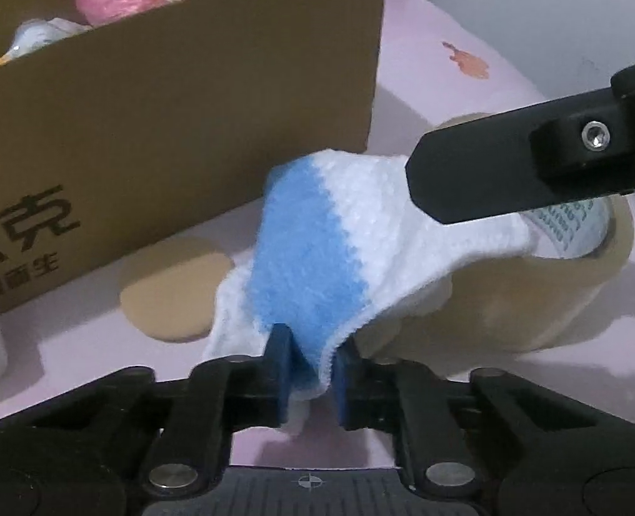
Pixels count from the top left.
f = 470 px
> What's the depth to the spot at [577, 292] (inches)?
5.9
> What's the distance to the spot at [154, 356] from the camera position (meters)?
0.177
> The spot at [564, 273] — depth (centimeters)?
14.8
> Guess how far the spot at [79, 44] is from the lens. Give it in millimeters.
123
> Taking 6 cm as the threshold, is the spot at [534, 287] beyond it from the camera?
Yep.
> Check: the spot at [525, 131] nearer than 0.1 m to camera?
Yep.
